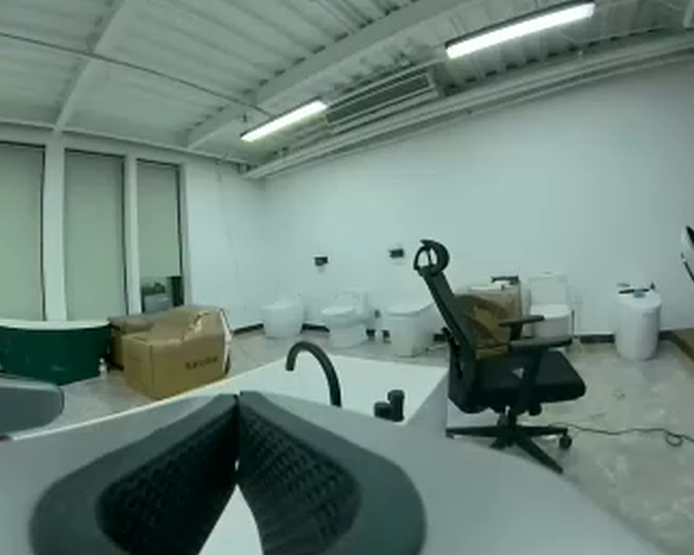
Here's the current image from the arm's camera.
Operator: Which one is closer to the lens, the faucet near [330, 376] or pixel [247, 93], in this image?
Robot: The faucet near [330, 376] sits closer.
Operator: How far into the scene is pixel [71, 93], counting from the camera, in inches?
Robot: Around 76.1 in.
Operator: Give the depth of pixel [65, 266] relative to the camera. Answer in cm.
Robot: Roughly 277.7 cm from the viewpoint.
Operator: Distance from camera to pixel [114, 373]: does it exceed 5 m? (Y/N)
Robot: N
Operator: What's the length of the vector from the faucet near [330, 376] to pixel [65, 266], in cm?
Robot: ~376.1 cm
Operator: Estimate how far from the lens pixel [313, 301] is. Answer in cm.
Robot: Looks like 487.5 cm.
